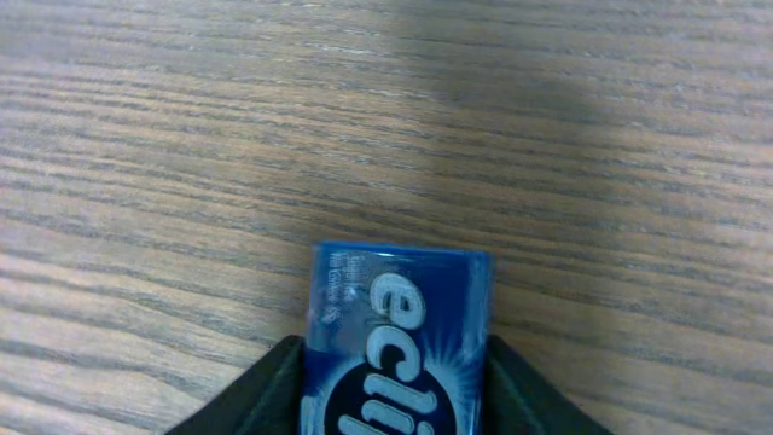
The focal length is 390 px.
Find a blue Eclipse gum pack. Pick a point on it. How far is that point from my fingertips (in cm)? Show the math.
Where the fingertips would meet: pixel (385, 357), depth ≈ 9.5 cm
Blue Eclipse gum pack: pixel (401, 297), depth ≈ 7.7 cm
Ahead = object depth - fingertip depth = 7.7 - 9.5 = -1.8 cm
Right of the fingertips ≈ 0.3 cm
Down from the fingertips ≈ -1.8 cm
Straight-line distance = √(ahead² + right² + down²) = √((-1.8)² + 0.3² + (-1.8)²) = 2.6 cm
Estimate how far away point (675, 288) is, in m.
0.095
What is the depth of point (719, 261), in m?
0.095
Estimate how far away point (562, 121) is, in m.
0.104
